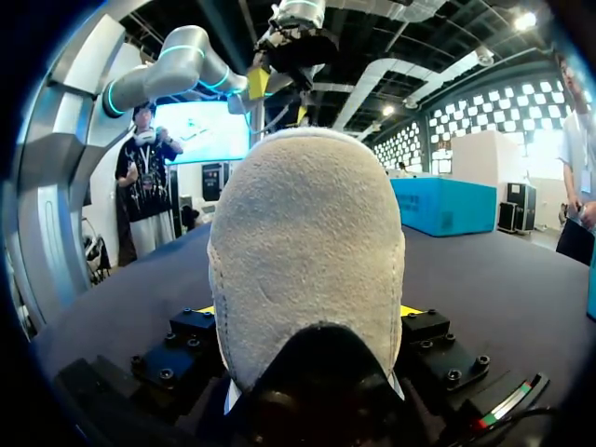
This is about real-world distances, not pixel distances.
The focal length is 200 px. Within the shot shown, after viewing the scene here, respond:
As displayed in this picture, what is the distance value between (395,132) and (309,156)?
323.68 inches

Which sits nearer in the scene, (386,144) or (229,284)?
(229,284)

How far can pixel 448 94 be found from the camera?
399.8 cm

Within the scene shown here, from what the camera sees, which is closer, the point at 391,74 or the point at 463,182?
the point at 463,182

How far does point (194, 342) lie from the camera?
6.2cm

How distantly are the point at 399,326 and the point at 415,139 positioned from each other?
7.748 m

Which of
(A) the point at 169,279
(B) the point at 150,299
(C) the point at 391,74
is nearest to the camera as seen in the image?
(B) the point at 150,299

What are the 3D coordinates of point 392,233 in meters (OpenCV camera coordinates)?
(0.029, 0.002, 0.067)

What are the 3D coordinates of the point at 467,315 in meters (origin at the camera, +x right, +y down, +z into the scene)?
(0.150, 0.083, 0.129)

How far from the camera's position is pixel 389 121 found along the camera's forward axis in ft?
21.258

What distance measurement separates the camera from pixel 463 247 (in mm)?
316

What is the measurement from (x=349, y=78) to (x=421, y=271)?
6.669 m

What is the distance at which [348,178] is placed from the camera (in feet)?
0.198

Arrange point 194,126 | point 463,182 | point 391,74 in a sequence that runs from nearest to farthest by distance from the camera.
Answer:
point 463,182
point 194,126
point 391,74

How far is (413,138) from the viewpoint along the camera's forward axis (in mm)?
6038

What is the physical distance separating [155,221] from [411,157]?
24.288 feet

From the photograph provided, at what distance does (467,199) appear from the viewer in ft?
1.270

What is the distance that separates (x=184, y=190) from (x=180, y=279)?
4.035 m

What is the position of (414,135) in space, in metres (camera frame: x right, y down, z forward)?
(3.834, -3.452, 5.920)

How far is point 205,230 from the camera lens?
0.509 meters

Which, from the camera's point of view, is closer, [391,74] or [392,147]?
[391,74]

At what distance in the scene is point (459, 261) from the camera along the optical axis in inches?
10.02

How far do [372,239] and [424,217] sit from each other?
1.536ft
